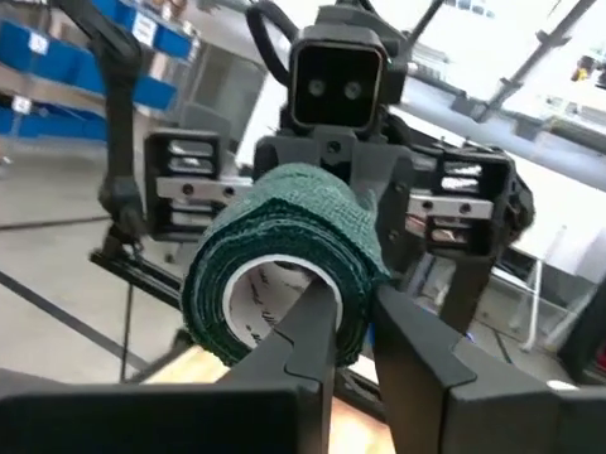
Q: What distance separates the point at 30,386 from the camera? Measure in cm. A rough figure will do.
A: approximately 64 cm
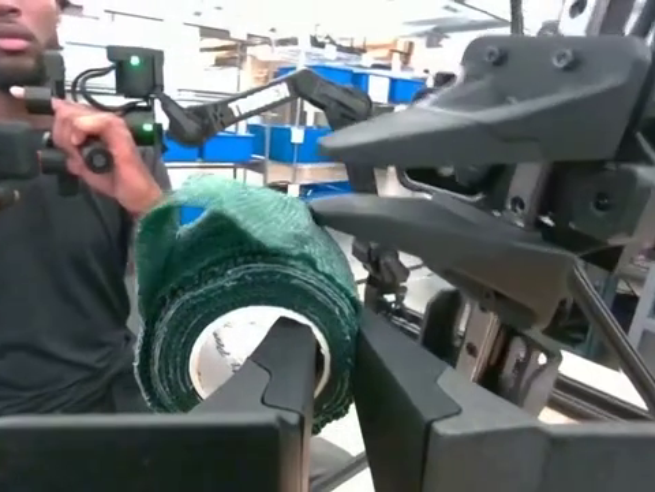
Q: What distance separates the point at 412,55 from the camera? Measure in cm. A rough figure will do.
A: approximately 394 cm
